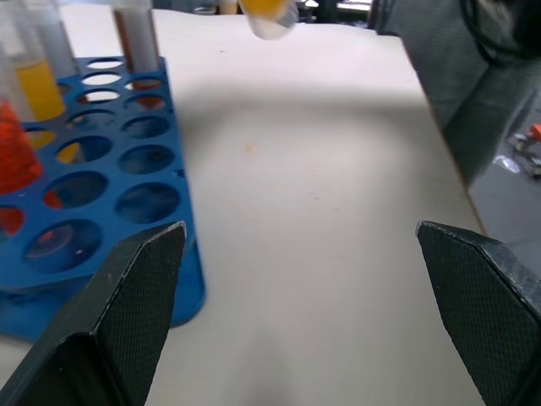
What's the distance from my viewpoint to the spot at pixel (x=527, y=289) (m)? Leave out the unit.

0.062

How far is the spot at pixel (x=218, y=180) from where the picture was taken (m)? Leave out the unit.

0.228

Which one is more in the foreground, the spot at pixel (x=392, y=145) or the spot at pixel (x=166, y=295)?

spot at pixel (x=166, y=295)

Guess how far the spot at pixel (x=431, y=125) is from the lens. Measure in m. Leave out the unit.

0.310

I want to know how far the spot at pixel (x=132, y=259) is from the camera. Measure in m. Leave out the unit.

0.069

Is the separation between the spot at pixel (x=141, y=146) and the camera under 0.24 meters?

yes

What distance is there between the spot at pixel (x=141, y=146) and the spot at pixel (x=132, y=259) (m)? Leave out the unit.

0.127

